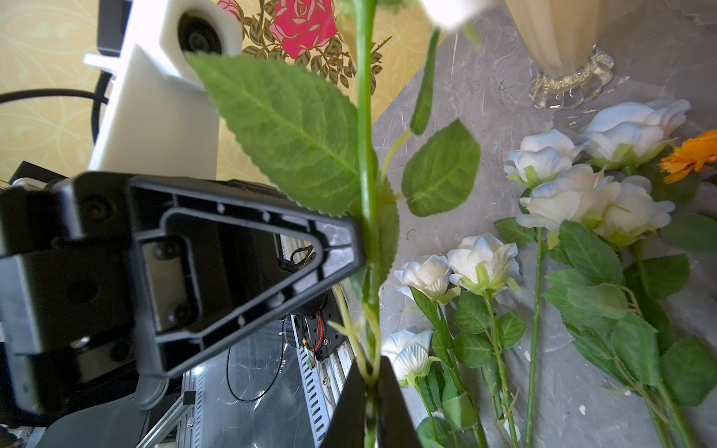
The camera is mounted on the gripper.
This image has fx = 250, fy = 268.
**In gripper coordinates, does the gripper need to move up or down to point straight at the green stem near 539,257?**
It's down.

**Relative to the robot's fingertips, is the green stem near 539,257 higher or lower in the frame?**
The green stem near 539,257 is higher in the frame.

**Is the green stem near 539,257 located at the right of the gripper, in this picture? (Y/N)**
Y.

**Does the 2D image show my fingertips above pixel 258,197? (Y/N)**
N.

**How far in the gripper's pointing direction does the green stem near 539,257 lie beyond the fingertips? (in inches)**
About 7.2 in, forward only.

